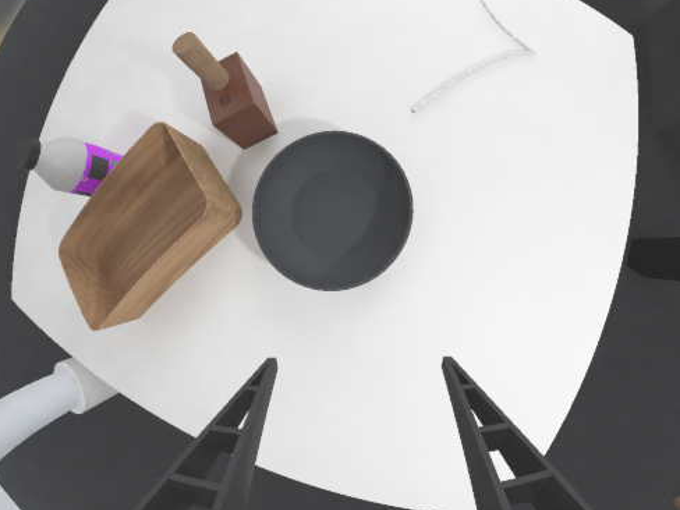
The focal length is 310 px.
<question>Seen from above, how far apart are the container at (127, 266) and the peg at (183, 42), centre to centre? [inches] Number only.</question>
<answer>7.0</answer>
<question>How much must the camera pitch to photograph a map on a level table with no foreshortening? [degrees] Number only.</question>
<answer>6</answer>
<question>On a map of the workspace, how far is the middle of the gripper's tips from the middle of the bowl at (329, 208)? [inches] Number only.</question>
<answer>3.6</answer>
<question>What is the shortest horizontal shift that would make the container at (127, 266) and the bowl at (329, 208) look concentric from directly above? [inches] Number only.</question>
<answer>8.5</answer>
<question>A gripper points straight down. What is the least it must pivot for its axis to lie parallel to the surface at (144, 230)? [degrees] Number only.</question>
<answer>90</answer>
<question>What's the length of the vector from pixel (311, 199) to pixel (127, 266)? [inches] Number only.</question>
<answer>10.0</answer>
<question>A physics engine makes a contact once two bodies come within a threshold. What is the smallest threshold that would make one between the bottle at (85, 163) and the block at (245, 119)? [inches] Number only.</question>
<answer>5.5</answer>
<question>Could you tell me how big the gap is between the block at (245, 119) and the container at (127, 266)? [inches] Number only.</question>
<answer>1.5</answer>
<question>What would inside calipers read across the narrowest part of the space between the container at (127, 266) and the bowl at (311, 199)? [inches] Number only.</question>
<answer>1.1</answer>
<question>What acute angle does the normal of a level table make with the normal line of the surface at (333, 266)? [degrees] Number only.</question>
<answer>36</answer>
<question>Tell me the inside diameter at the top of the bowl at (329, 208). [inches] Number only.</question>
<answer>5.5</answer>
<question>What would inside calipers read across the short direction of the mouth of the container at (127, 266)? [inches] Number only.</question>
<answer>4.7</answer>
